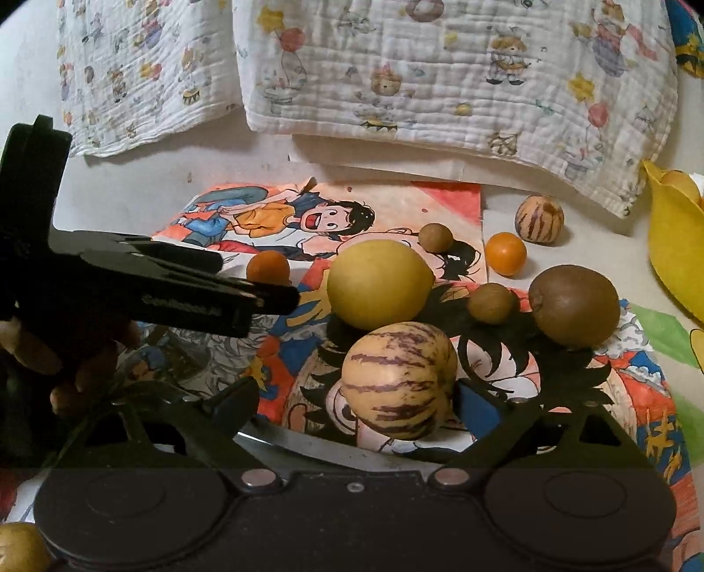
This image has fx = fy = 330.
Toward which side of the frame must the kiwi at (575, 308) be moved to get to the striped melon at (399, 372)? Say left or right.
left
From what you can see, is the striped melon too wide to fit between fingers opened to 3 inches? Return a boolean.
false
